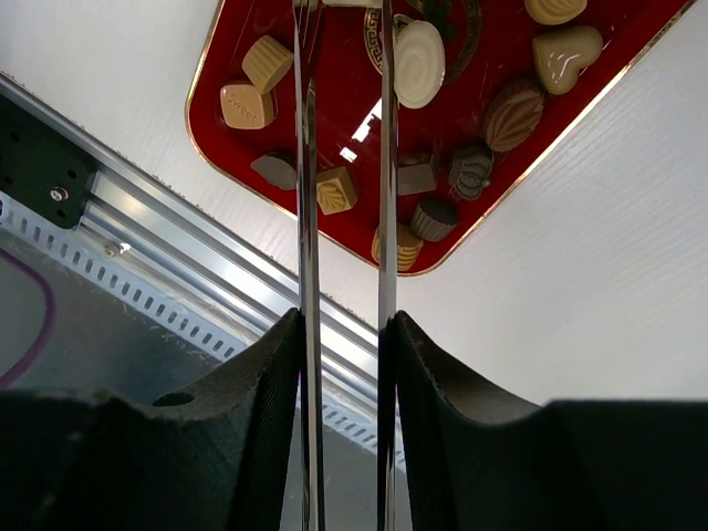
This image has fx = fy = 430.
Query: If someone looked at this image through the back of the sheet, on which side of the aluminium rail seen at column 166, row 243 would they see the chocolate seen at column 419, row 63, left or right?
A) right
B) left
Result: B) left
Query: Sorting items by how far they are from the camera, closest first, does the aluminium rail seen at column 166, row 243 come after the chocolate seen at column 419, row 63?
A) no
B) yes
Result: B) yes
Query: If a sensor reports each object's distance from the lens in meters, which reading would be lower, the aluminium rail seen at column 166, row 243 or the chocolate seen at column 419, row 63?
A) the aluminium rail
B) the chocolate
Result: B) the chocolate
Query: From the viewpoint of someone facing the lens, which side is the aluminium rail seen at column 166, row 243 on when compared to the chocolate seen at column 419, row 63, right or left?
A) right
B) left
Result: A) right
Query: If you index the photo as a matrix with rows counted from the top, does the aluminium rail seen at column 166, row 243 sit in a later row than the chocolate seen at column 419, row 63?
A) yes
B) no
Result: A) yes
